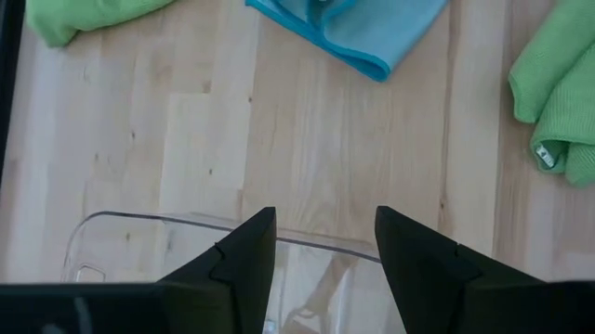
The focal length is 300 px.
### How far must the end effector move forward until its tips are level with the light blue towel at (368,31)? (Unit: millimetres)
Roughly 224 millimeters.

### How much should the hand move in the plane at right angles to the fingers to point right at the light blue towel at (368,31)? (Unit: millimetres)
Right: 56 millimeters and up: 83 millimeters.

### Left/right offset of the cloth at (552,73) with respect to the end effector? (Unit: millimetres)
Right: 199 millimeters.

